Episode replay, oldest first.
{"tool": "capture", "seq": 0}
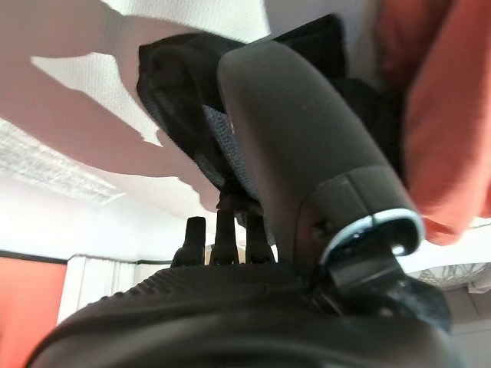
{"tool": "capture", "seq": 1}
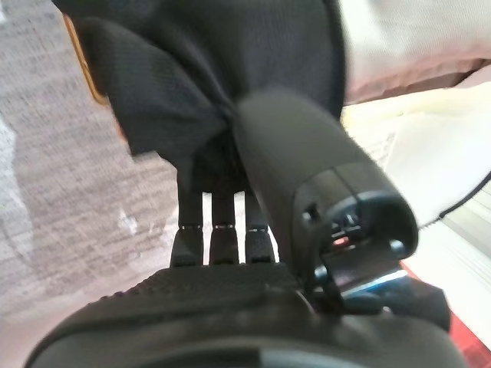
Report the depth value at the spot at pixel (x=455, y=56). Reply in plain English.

Around 482 mm.

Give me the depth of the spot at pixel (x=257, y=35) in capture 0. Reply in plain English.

About 166 mm from the camera.

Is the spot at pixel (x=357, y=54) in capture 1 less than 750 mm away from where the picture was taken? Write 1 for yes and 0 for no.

1

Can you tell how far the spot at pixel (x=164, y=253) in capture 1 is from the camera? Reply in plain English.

Close to 1162 mm.

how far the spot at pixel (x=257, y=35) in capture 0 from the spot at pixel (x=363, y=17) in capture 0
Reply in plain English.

About 71 mm apart.

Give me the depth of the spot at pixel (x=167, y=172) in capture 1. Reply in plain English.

It's roughly 928 mm from the lens.

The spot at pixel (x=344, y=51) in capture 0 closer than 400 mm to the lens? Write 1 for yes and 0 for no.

1

